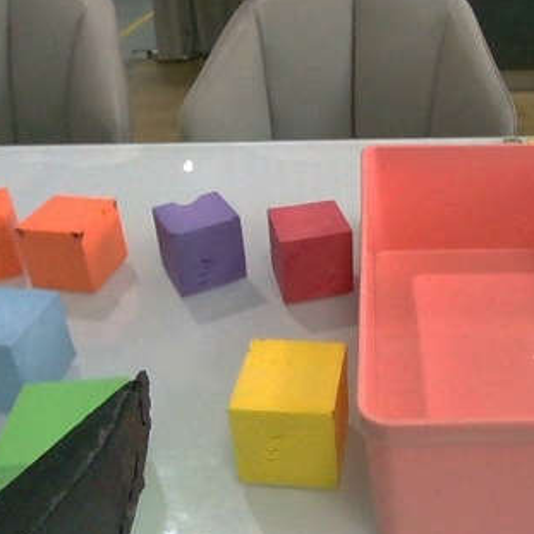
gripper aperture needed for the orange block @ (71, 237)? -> around 0.087 metres
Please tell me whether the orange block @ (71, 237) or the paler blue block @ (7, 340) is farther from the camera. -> the orange block
